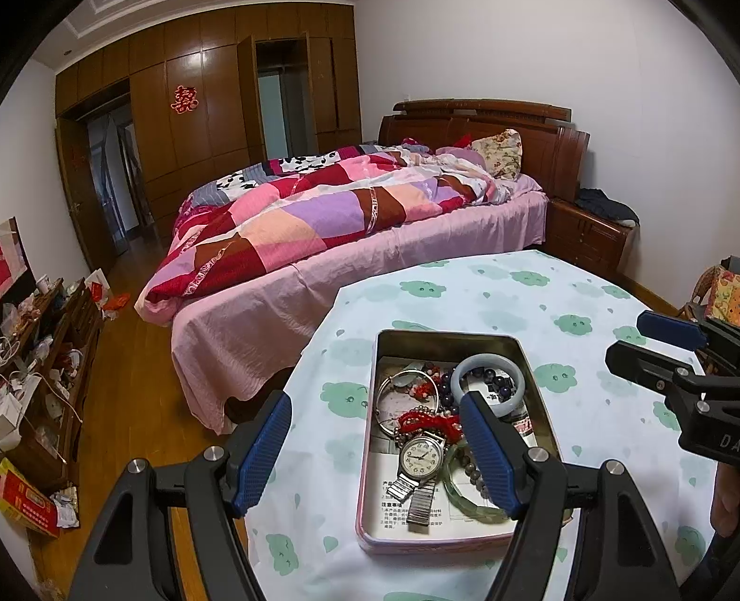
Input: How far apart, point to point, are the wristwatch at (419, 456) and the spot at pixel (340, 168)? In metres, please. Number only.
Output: 1.25
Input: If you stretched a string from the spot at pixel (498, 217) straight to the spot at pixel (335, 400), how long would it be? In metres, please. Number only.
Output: 1.24
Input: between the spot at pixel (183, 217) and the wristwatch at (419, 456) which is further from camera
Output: spot at pixel (183, 217)
